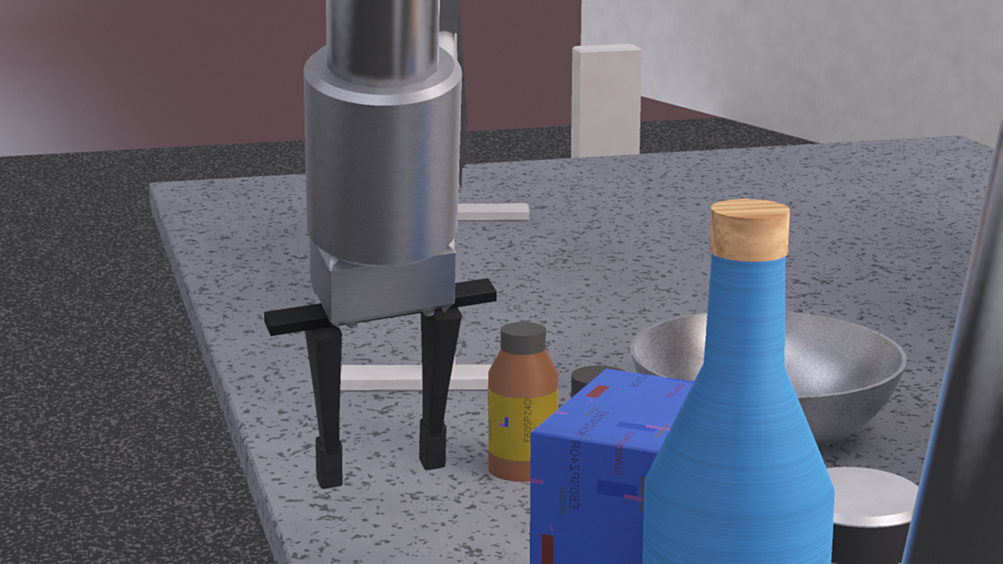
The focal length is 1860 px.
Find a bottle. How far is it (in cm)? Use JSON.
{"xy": [519, 398], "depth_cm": 121.6}
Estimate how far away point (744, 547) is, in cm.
71.6
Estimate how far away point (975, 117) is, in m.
4.99
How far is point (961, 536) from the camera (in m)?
0.49
